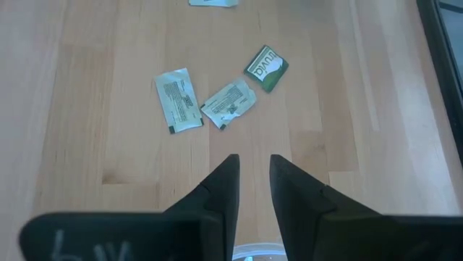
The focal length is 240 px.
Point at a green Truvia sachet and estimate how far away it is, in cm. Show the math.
Position in the image: (268, 67)
Edge pixels: (254, 58), (279, 79)
Apparent size = √((279 - 254)² + (79 - 58)²) = 33 px
Actual size ≈ 3.9 cm
Depth = focal length × actual size / apparent size = 240 × 3.9 / 33 = 28.4 cm
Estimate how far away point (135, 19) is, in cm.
24.4
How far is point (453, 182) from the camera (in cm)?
33.3
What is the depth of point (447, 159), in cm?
34.1
